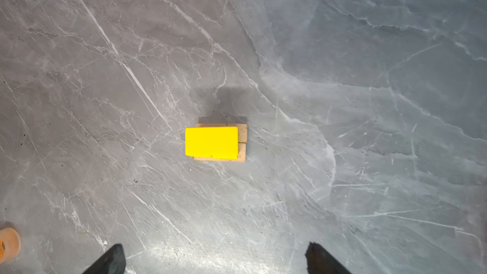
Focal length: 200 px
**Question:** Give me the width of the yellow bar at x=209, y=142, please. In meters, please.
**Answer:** 0.032 m

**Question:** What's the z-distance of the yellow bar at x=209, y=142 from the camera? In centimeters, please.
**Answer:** 22.3 cm

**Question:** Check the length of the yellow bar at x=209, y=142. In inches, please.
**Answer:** 2.3 in

